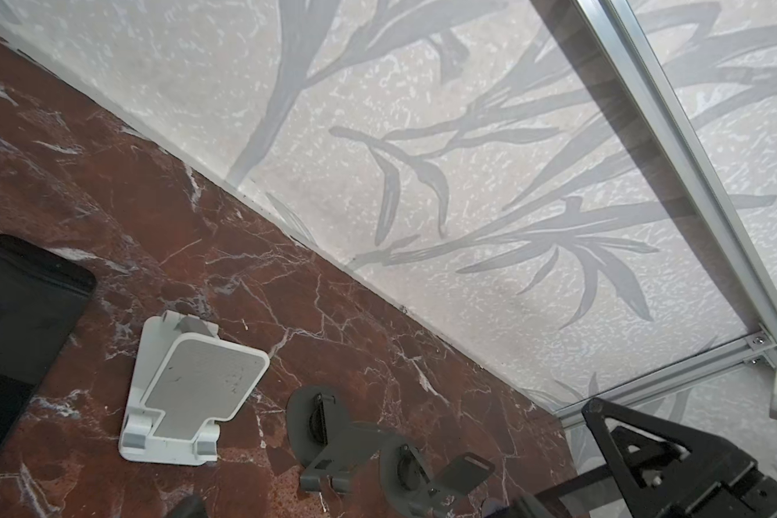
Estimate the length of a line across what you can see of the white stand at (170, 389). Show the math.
Real size ≈ 8.8 cm
Opposite edges: (131, 381), (241, 405)
Apparent size = √((241 - 131)² + (405 - 381)²) = 113 px
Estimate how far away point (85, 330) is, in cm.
29.5
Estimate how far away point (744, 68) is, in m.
0.41
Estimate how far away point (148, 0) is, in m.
0.38
